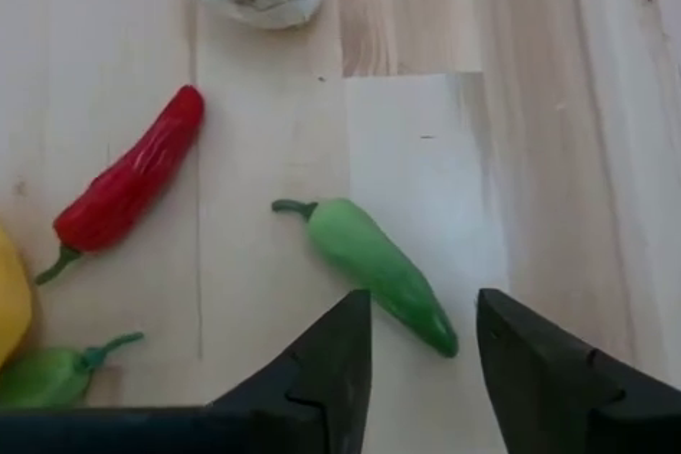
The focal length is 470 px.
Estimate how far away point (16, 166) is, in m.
0.132
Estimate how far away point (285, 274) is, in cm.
13.1
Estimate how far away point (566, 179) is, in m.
0.141
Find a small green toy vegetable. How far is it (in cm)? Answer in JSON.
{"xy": [350, 241], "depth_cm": 12.1}
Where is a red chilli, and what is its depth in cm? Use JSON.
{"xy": [97, 221], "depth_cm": 12.0}
